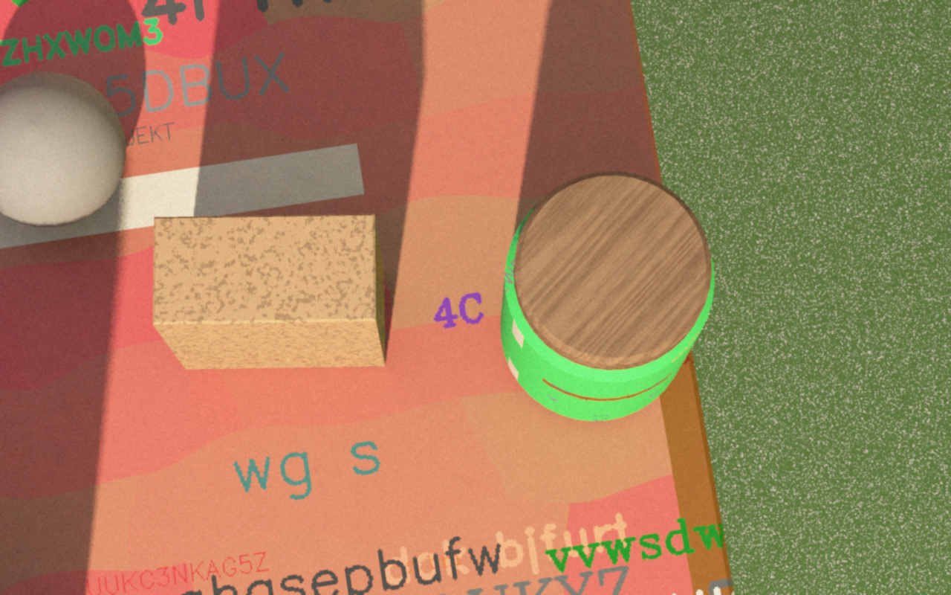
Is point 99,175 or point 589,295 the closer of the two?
point 589,295

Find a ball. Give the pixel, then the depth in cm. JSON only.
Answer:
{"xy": [56, 149], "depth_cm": 81.6}

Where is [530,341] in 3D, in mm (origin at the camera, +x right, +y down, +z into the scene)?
(18, 14, 759)

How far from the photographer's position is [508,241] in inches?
34.12

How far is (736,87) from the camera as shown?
1672mm

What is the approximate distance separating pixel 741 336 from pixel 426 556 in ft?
2.698

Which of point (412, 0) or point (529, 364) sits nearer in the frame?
point (529, 364)

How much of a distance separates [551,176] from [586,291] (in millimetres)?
136

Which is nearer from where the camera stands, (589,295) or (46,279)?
(589,295)

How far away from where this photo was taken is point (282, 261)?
0.769 m

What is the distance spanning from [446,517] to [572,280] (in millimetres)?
141

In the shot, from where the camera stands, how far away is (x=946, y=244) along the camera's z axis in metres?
1.651

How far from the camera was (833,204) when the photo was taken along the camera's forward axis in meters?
1.656

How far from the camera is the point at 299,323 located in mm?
768

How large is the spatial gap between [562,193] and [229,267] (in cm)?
11.4

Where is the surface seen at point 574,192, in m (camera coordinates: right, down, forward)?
(0.032, -0.034, 0.749)

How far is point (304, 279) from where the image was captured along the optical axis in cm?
76.8

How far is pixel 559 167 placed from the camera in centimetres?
87.2
